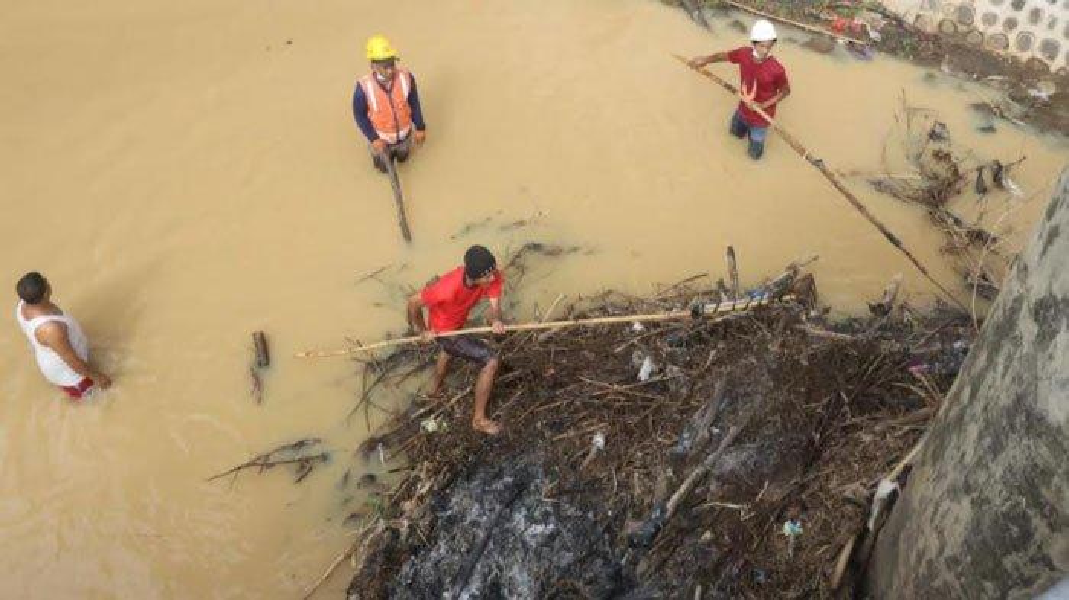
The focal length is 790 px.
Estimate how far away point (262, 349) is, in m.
5.508
